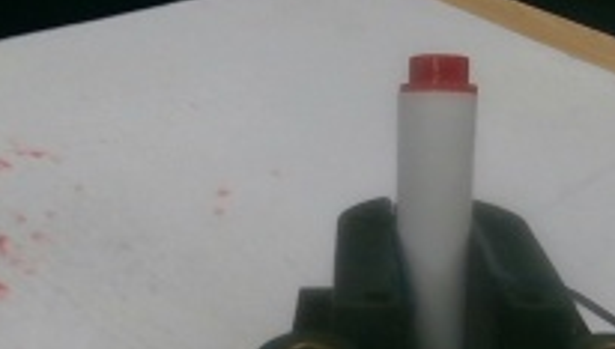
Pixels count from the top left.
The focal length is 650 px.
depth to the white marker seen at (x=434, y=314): 3.6 inches.
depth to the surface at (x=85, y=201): 9.7 inches.
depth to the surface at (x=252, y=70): 13.4 inches.
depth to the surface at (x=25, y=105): 12.1 inches.
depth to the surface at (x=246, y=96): 12.5 inches.
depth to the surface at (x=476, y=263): 3.5 inches.
